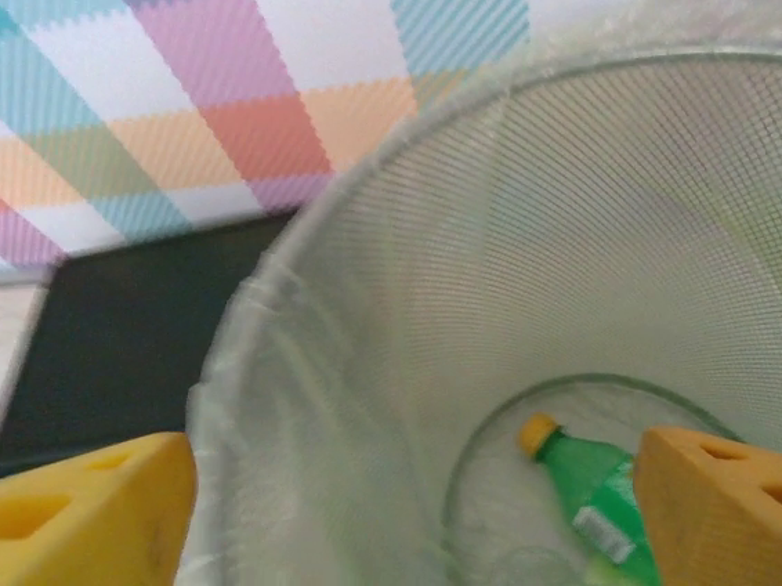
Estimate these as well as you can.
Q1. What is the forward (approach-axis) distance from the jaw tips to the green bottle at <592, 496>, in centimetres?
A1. About 16.2 centimetres.

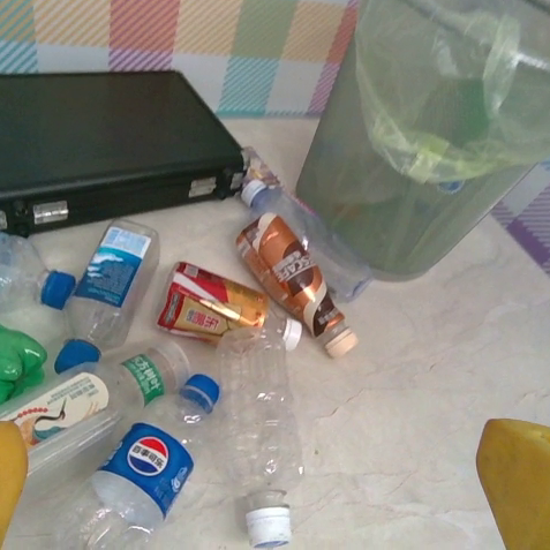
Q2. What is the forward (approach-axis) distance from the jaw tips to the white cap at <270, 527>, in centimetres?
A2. About 13.0 centimetres.

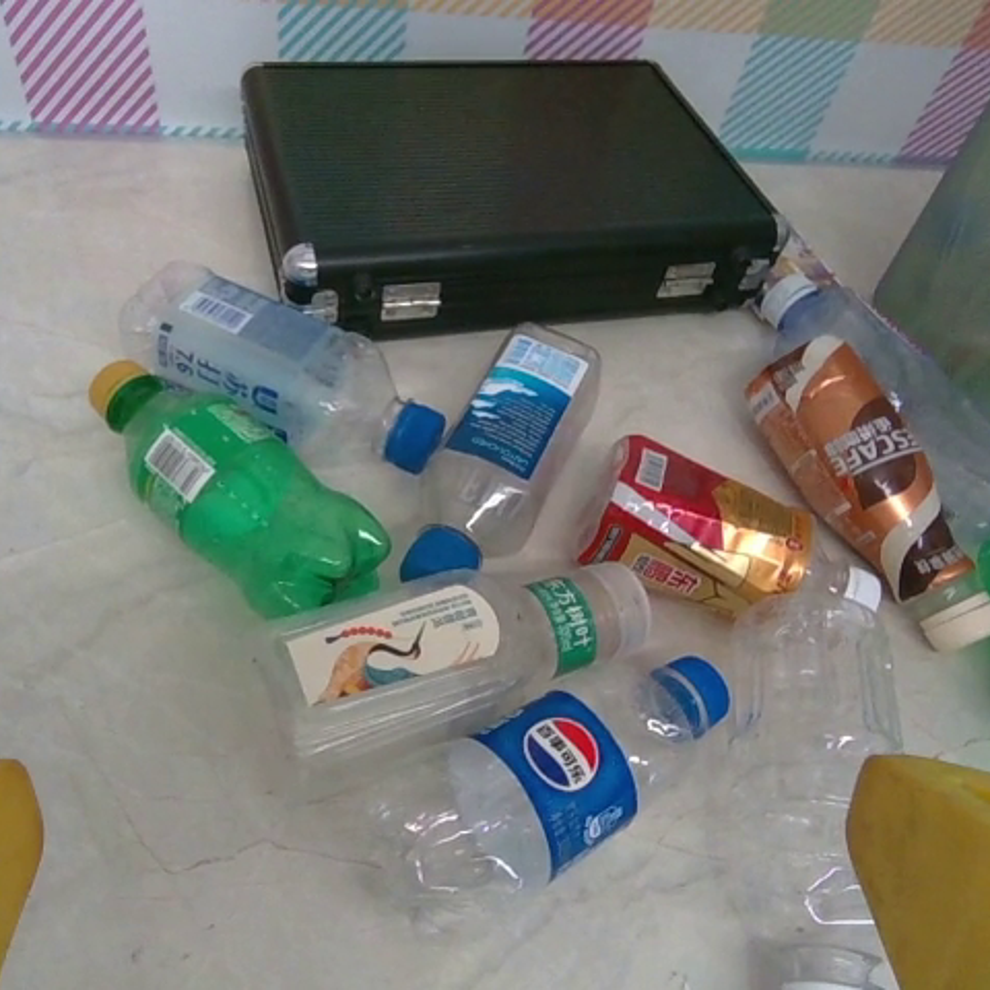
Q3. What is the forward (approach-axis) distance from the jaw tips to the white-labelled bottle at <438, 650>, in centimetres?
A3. About 17.0 centimetres.

